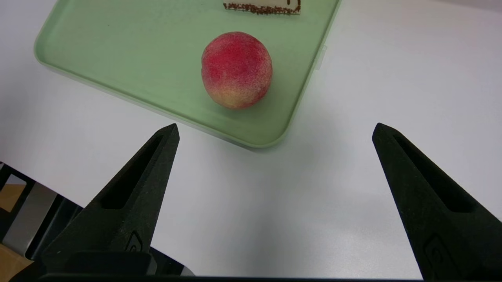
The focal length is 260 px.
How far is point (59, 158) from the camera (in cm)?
32.6
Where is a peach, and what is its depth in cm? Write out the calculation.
Pixel: (236, 69)
Edges: (237, 31), (237, 109)
Span in the image = 109 - 31 = 78 px
True span: about 7.3 cm
Depth = focal length * true span / span in the image = 260 * 7.3 / 78 = 24.3 cm
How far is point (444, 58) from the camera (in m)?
0.26
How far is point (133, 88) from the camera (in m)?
0.32
